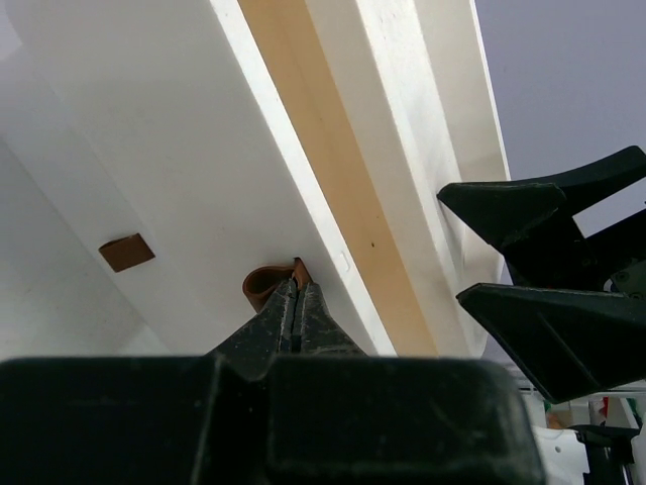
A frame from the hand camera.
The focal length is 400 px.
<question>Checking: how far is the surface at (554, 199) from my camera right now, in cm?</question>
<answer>24.6 cm</answer>
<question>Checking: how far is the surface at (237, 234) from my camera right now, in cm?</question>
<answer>14.9 cm</answer>
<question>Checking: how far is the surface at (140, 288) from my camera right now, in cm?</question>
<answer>30.0 cm</answer>
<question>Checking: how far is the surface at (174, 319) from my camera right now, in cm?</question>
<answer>31.4 cm</answer>
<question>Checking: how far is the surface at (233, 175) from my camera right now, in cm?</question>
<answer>13.3 cm</answer>
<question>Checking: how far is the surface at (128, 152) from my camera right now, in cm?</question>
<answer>13.9 cm</answer>
